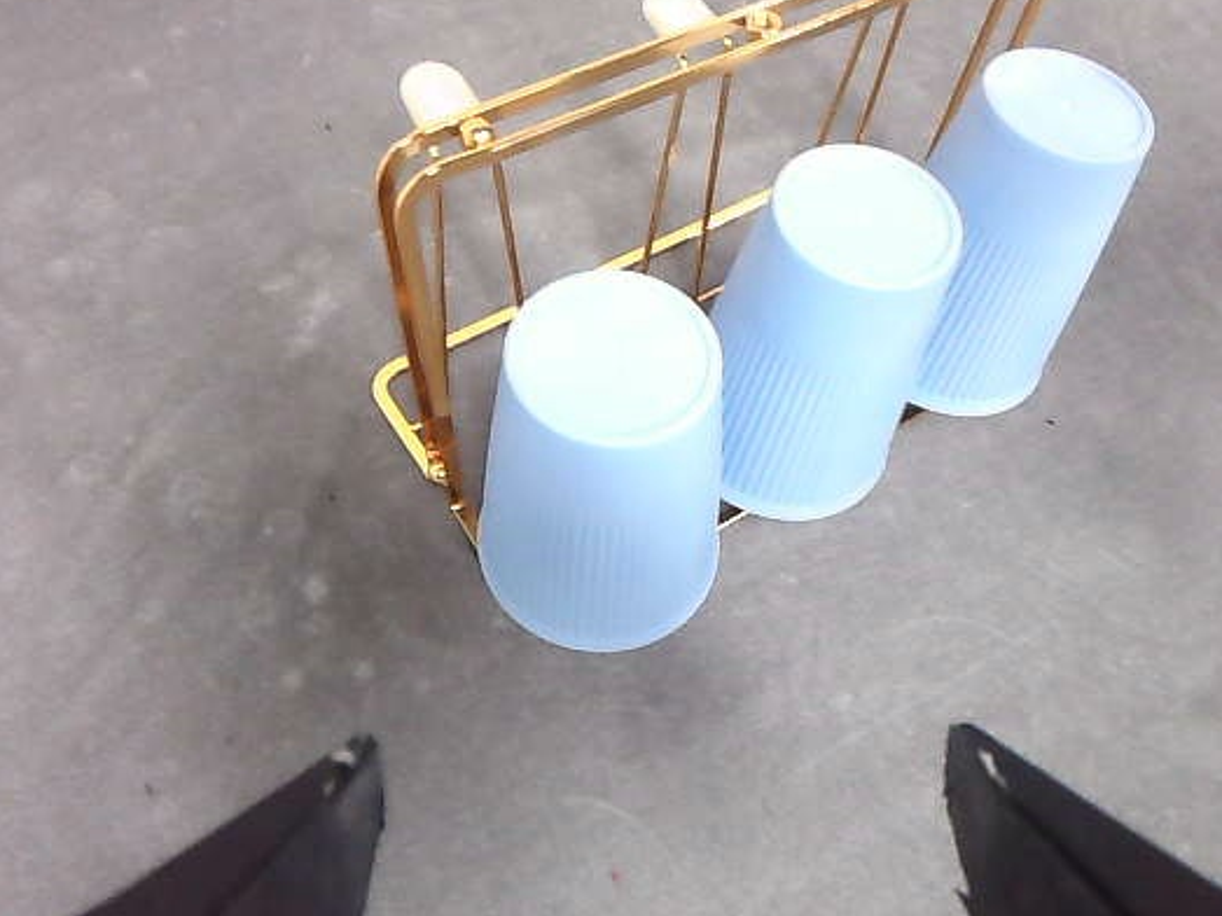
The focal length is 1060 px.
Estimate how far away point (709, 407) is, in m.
0.256
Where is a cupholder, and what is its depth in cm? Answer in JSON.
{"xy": [426, 300], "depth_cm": 30.5}
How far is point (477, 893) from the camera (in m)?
0.356
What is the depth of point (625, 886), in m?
0.363
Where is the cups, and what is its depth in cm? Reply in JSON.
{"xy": [599, 487], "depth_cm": 25.3}
